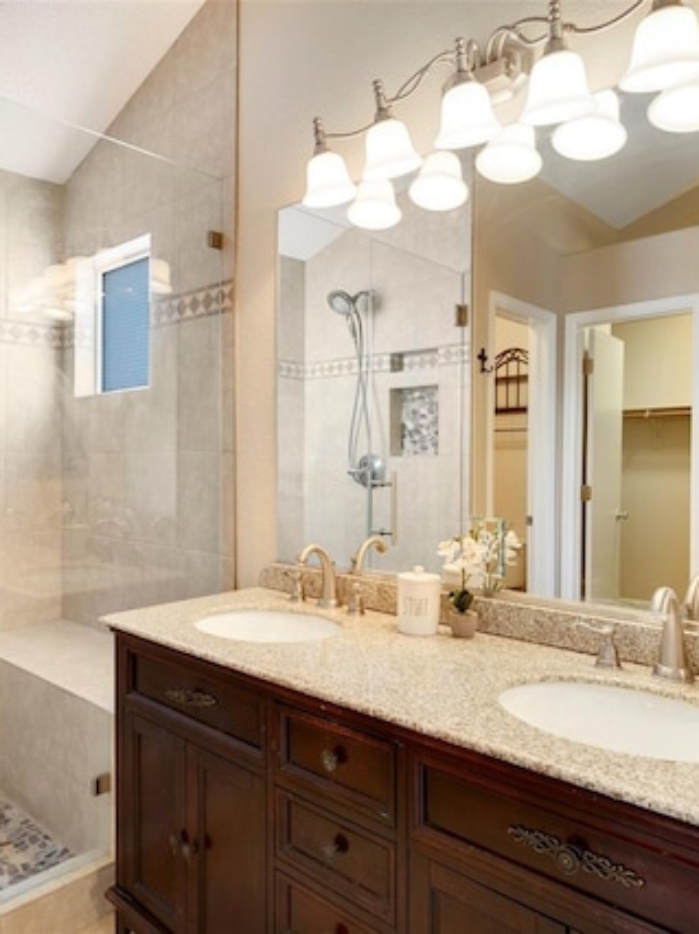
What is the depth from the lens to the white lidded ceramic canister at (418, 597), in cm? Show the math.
Edge pixels: (418, 566), (418, 637)
Actual span across the view: about 16.8 cm
Span in the image = 637 - 566 = 71 px
Focal length: about 650 px
Distance from the camera = focal length * actual span / span in the image = 650 * 16.8 / 71 = 153.8 cm
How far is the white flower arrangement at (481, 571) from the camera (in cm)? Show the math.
Edge pixels: (448, 600), (523, 541)
Actual span across the view: about 22.9 cm
Span in the image = sqrt((523 - 448)^2 + (600 - 541)^2) = 95 px
Distance from the camera = focal length * actual span / span in the image = 650 * 22.9 / 95 = 156.7 cm
